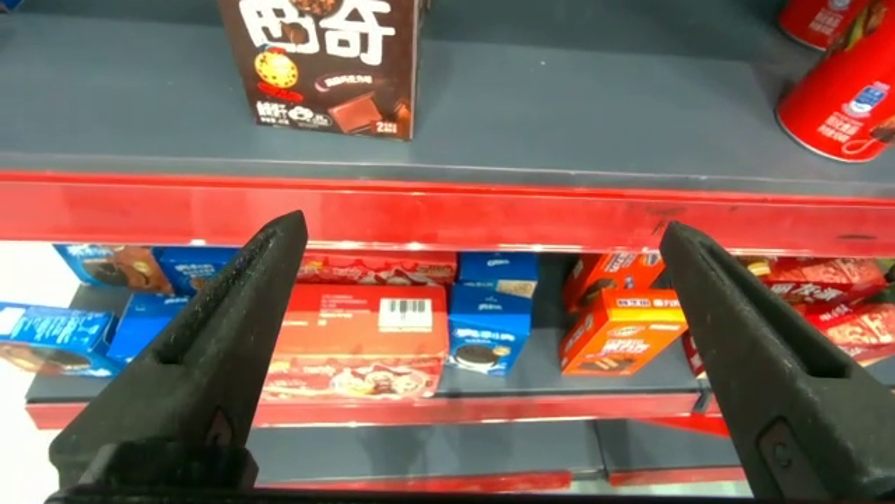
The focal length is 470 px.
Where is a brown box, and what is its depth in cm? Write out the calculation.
Pixel: (325, 51)
Endpoints: (239, 70), (416, 70)
Apparent span = 416 − 239 = 177 px
True span ≈ 8.7 cm
Depth = focal length × true span / apparent span = 470 × 8.7 / 177 = 23.1 cm
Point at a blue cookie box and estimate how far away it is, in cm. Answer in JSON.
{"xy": [150, 310], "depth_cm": 56.0}
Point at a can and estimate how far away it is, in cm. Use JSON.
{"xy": [836, 107], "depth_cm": 28.1}
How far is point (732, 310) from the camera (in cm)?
9.5
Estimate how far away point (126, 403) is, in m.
0.072
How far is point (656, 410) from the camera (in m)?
0.667
